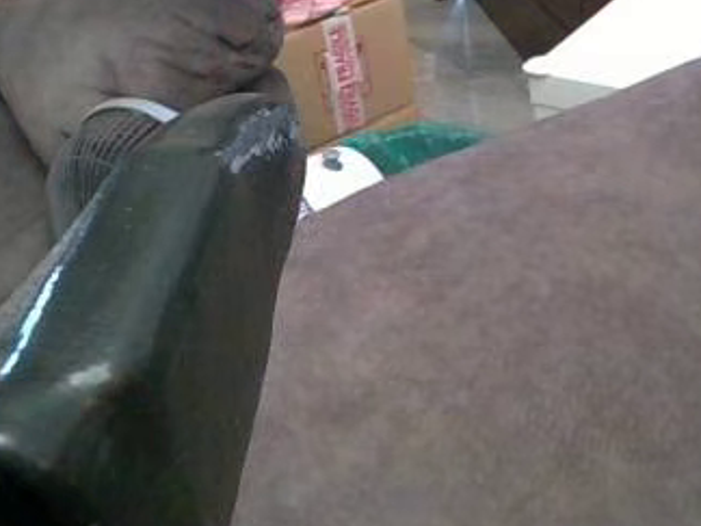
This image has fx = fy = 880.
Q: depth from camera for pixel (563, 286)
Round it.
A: ~0.45 m
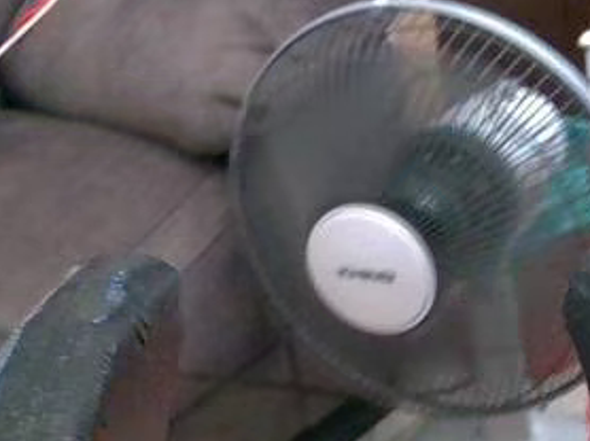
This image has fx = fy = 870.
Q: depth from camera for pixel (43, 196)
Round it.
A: ~0.79 m
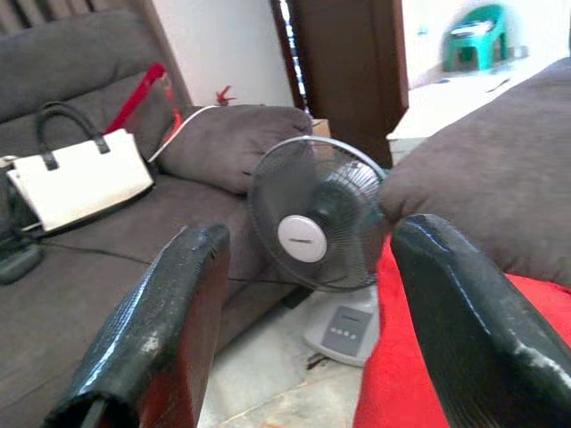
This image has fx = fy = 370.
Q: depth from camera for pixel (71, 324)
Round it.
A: ~0.67 m
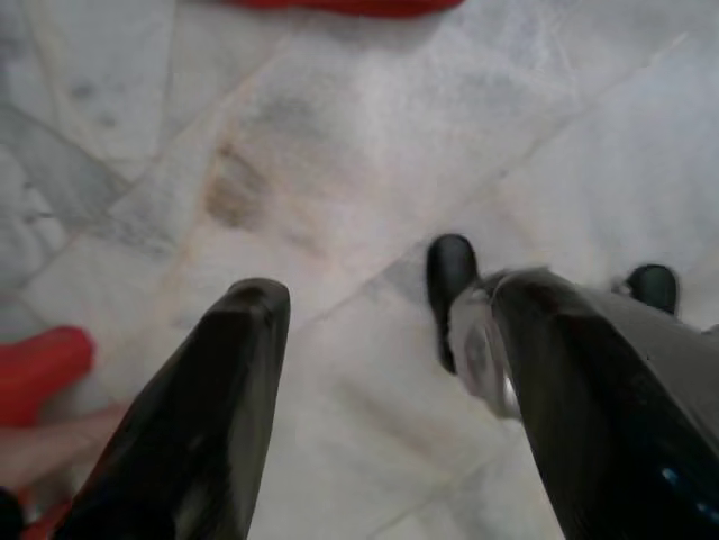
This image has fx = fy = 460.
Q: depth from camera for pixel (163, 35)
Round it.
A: ~0.61 m
